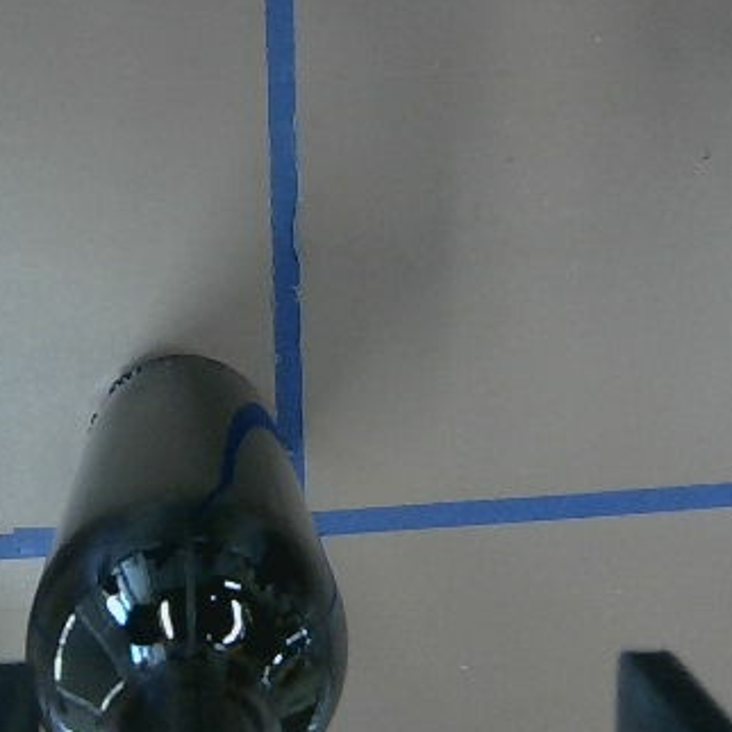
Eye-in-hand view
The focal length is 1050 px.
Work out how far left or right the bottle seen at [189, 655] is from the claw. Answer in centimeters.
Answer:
left: 2.3 centimeters
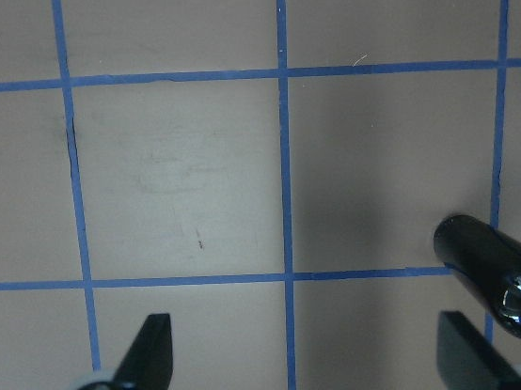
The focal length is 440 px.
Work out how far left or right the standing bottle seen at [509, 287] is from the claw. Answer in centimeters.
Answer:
right: 18.5 centimeters
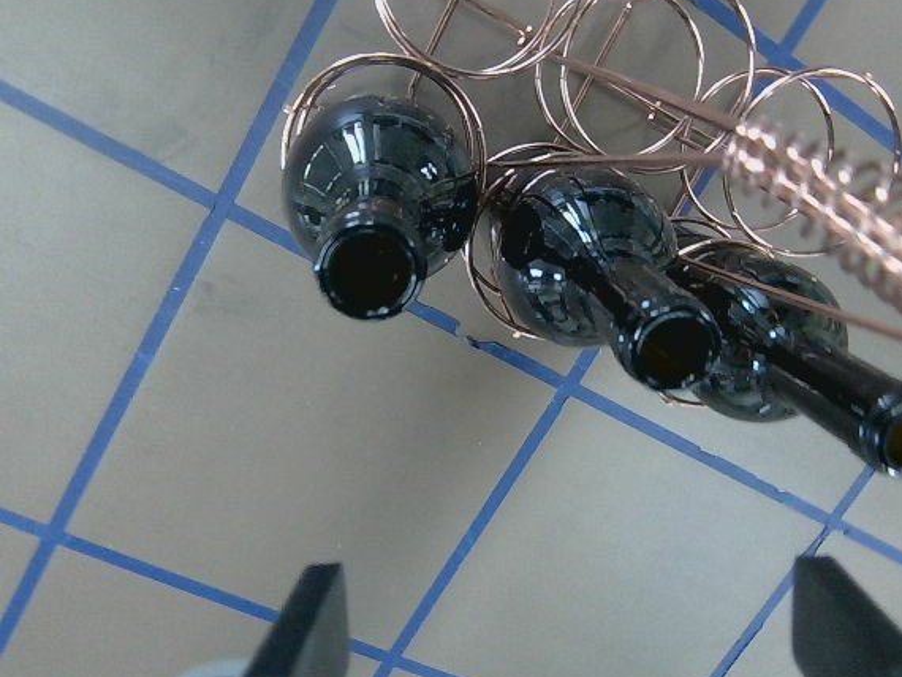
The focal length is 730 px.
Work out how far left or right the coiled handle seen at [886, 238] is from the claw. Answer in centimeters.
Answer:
right: 11.0 centimeters
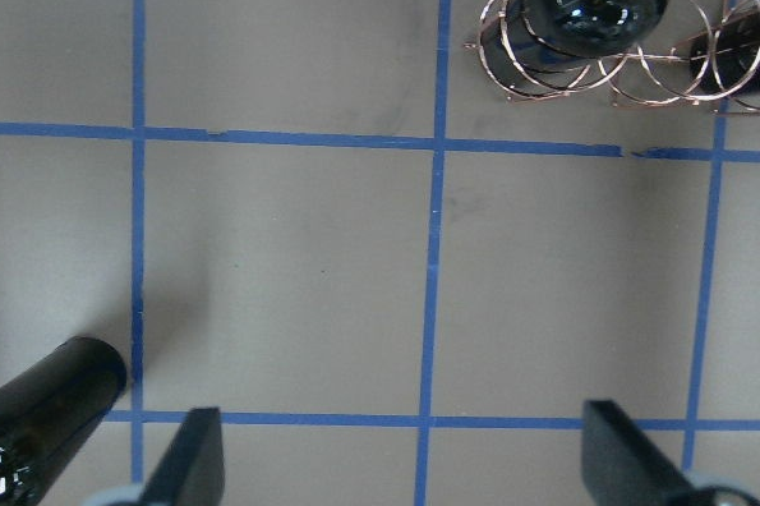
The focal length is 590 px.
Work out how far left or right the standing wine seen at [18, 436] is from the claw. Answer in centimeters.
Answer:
left: 20.8 centimeters
